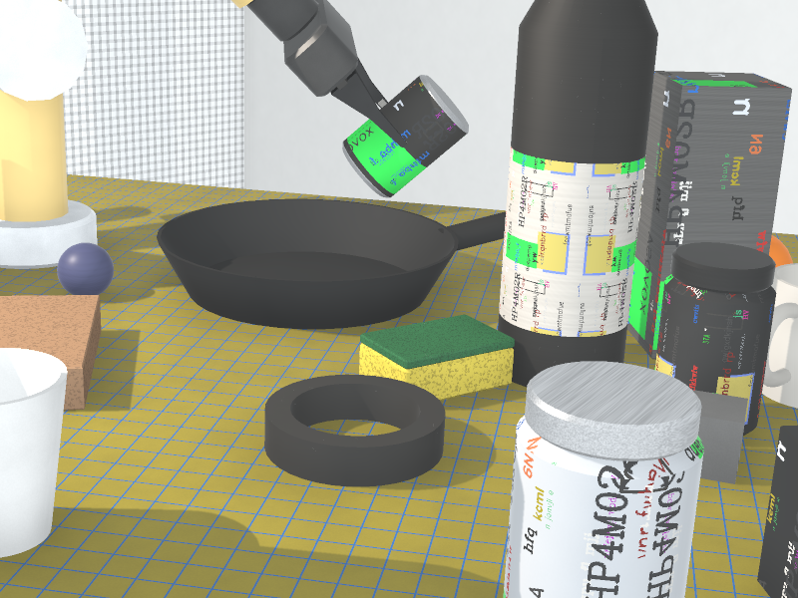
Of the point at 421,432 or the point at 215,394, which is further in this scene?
the point at 215,394

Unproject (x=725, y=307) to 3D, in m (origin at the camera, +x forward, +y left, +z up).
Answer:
(0.726, -0.191, -0.005)

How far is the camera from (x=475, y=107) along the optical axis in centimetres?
389.6

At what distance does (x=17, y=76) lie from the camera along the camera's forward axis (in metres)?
0.984

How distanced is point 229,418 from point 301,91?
3858 mm

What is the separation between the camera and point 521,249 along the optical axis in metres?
0.811

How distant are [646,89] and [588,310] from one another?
145 millimetres

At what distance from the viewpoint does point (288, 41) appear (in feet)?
3.833

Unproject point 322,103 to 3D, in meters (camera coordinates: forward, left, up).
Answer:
(4.448, 0.273, 0.700)

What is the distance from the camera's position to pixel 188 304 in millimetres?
963

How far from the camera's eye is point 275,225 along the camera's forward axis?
1097mm

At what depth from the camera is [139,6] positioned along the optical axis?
4384 millimetres

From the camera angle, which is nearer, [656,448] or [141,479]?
[656,448]

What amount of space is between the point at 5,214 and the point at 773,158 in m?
0.614

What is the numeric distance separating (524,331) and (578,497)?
355mm

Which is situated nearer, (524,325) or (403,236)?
(524,325)

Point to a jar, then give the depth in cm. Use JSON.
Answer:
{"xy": [718, 321], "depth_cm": 73.0}

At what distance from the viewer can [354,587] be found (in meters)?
0.588
